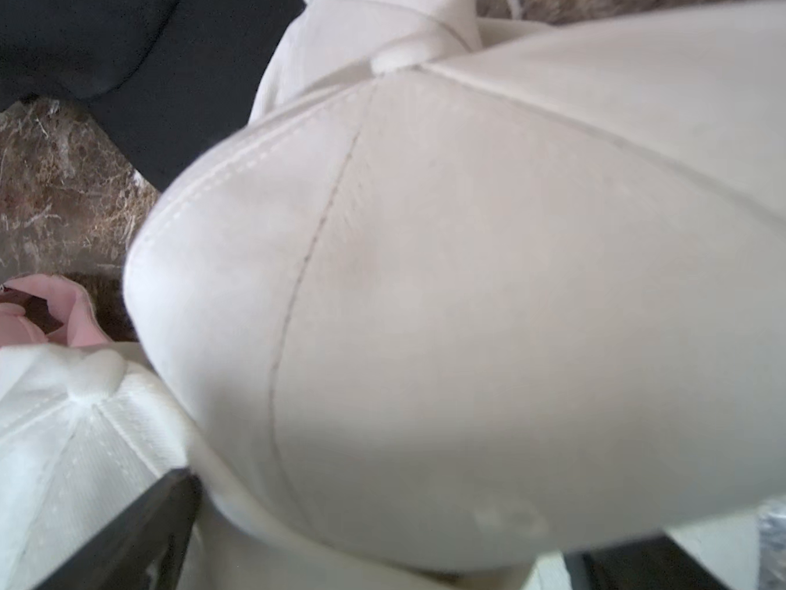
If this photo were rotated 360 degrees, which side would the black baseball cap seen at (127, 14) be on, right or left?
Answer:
Left.
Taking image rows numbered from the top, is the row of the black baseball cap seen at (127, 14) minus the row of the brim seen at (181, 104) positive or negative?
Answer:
Negative.
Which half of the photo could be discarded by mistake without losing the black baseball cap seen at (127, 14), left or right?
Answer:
Right.
